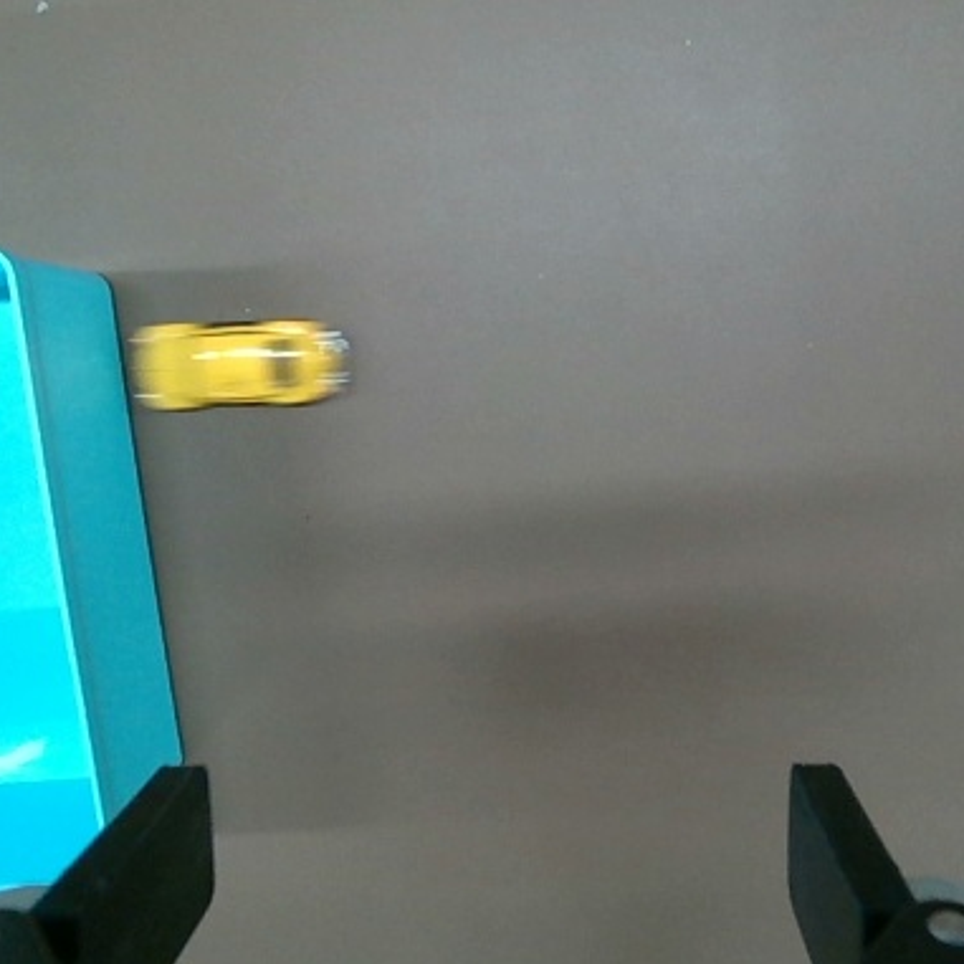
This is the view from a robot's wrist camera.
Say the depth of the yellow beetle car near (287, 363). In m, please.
Approx. 0.544 m.
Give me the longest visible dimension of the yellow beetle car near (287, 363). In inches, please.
Approx. 4.7 in.
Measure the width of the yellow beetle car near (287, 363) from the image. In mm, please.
Approx. 44 mm.
